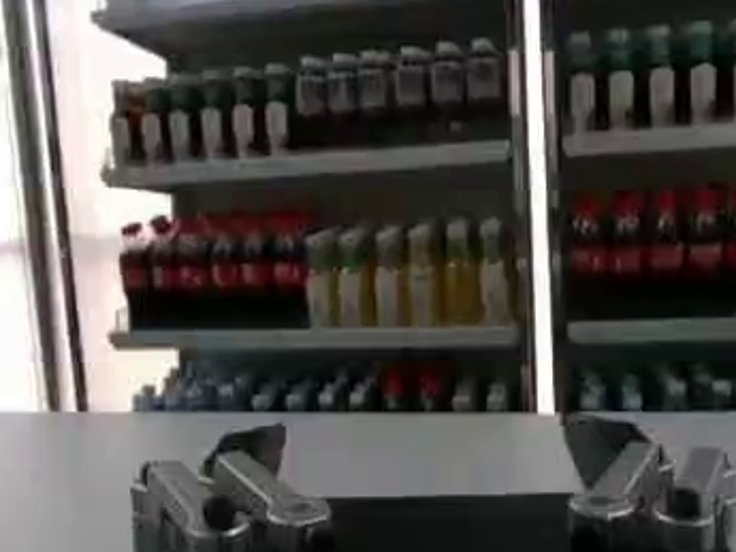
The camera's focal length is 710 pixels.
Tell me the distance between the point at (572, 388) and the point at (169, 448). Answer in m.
Approx. 0.99 meters
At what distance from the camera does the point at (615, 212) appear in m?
Approx. 1.34 meters
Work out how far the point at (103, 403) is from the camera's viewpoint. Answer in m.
Approx. 2.38 meters
